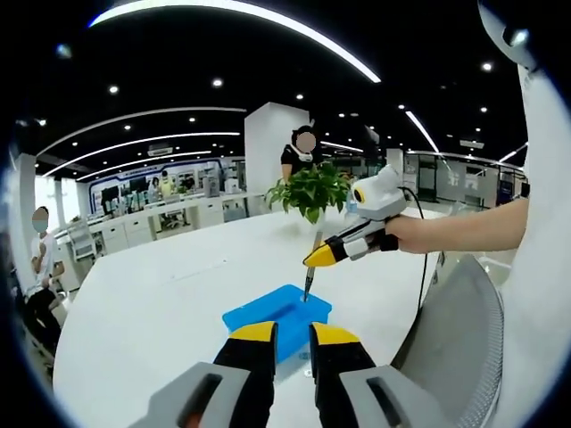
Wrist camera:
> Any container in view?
yes
